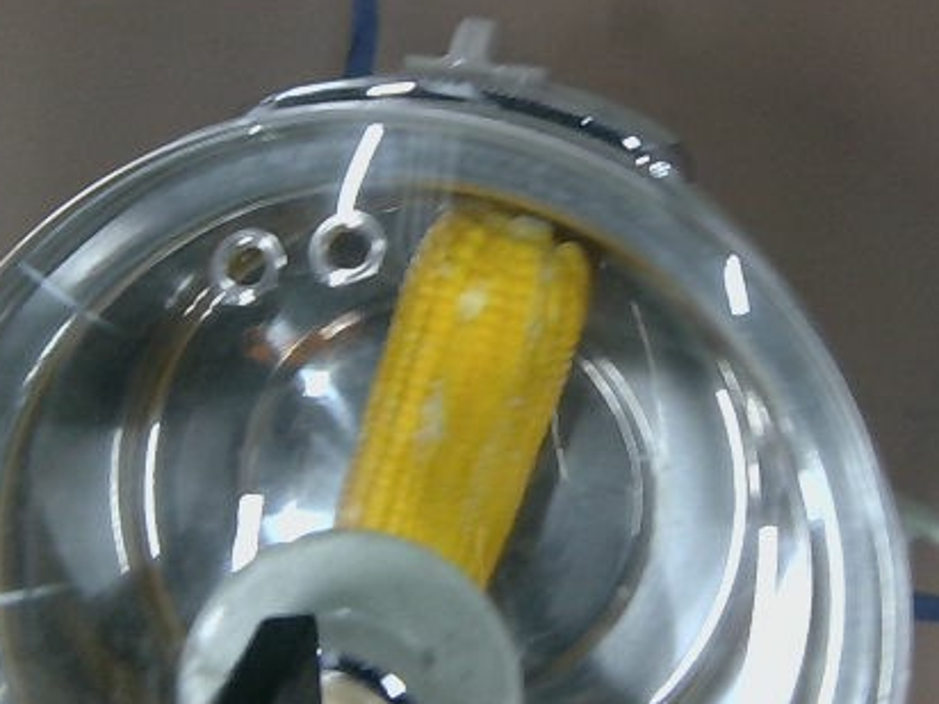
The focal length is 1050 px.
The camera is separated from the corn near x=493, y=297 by 28 centimetres.
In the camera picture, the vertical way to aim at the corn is up.
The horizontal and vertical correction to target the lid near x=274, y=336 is 10 centimetres left and 2 centimetres up.
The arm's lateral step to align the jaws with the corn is 3 centimetres left.
